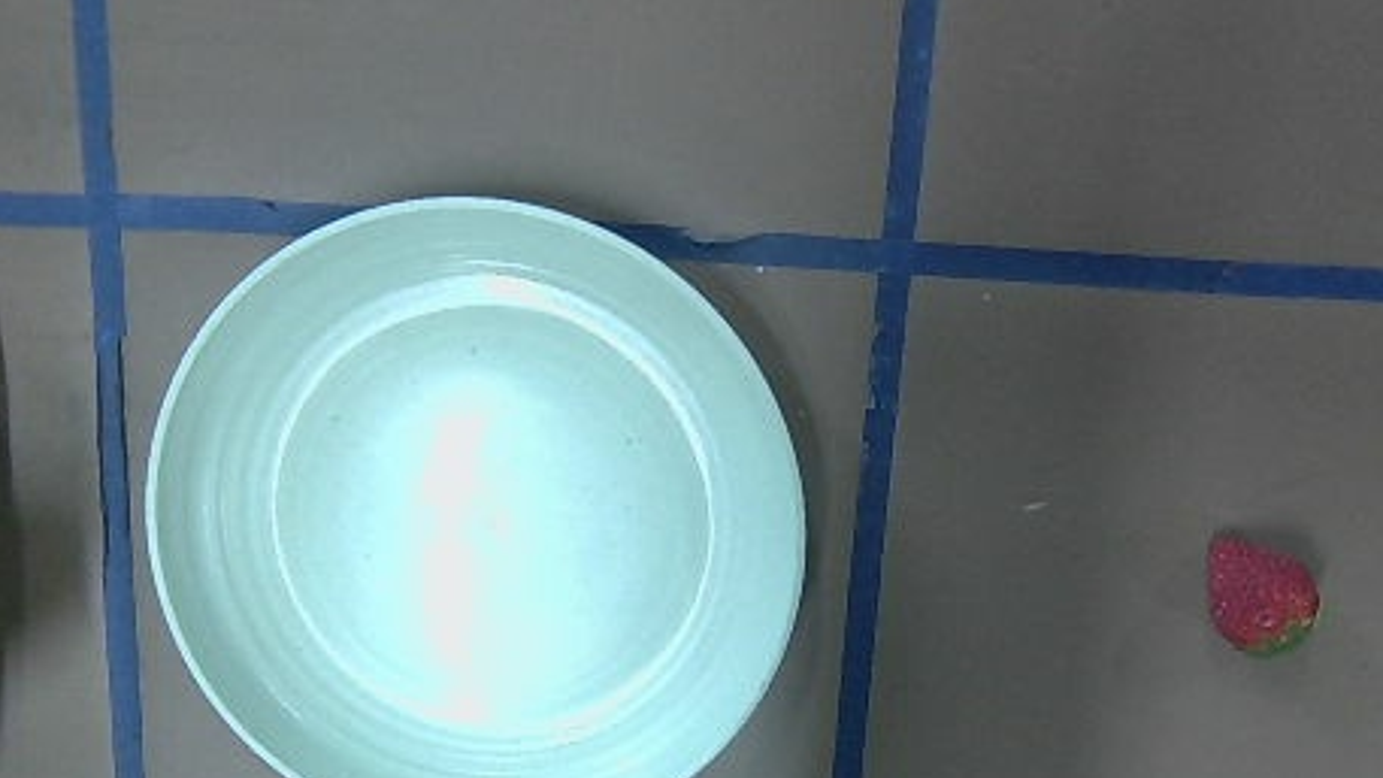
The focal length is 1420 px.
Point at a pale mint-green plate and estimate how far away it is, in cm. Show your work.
Location: (476, 504)
Endpoints: (146, 522), (803, 522)
Span in pixels = 803 - 146 = 657 px
Physical span ≈ 19.4 cm
Distance = focal length × physical span / span in pixels = 1420 × 19.4 / 657 = 41.9 cm
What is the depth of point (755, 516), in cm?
42.7
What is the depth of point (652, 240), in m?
0.420
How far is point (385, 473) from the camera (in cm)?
43.2
